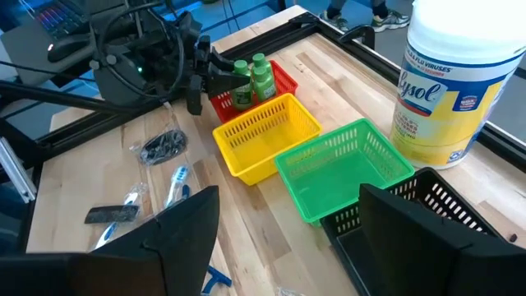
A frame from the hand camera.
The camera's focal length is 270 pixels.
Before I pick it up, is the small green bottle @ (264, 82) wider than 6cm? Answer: no
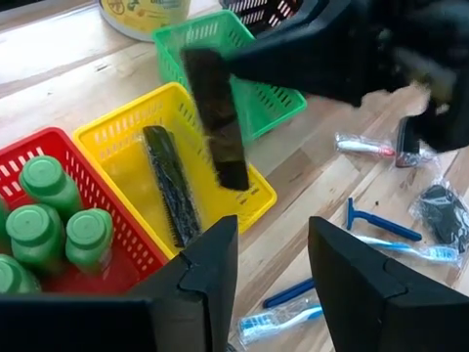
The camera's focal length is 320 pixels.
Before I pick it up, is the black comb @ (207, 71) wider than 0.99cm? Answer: yes
